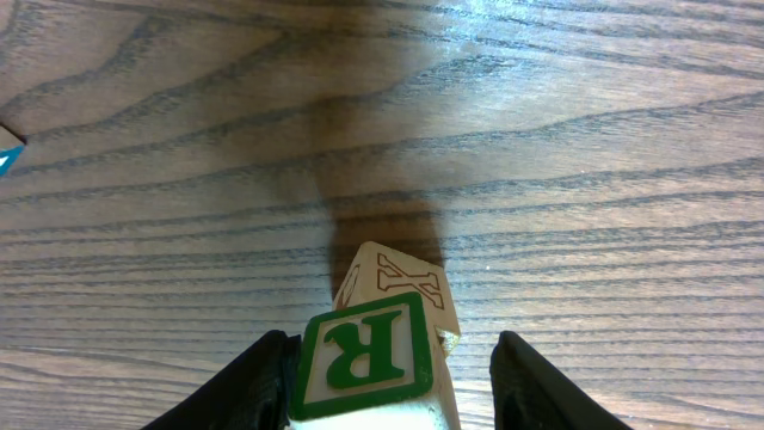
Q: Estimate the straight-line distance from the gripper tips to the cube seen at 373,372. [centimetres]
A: 2.0 centimetres
